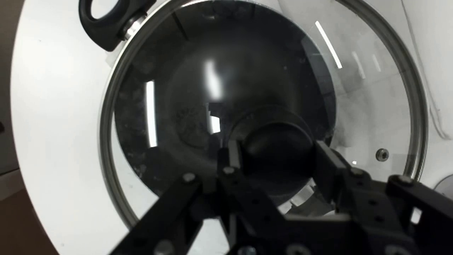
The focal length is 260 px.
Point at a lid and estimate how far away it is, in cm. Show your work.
Location: (231, 64)
Endpoints: (101, 115), (424, 97)
Apparent size = √((424 - 101)² + (115 - 97)²) = 324 px
Real size ≈ 25.2 cm
Distance from the camera = focal length · real size / apparent size = 260 · 25.2 / 324 = 20.2 cm
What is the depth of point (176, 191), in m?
0.108
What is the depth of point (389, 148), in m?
0.391
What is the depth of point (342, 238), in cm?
8.8
